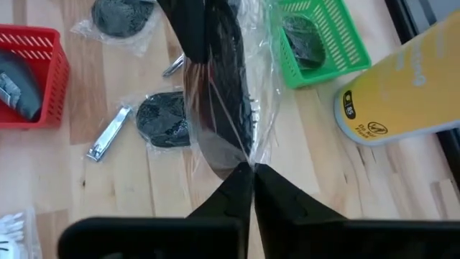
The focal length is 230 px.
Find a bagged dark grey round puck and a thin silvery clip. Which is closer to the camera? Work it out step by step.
Bagged dark grey round puck: at (120, 15), depth ≈ 32.7 cm
Thin silvery clip: at (96, 152), depth ≈ 27.9 cm
Depths: 27.9 < 32.7
Answer: thin silvery clip
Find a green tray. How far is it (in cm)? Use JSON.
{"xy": [347, 60], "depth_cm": 34.5}
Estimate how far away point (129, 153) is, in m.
0.294
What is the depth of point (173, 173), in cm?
29.7
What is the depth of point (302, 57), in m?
0.332
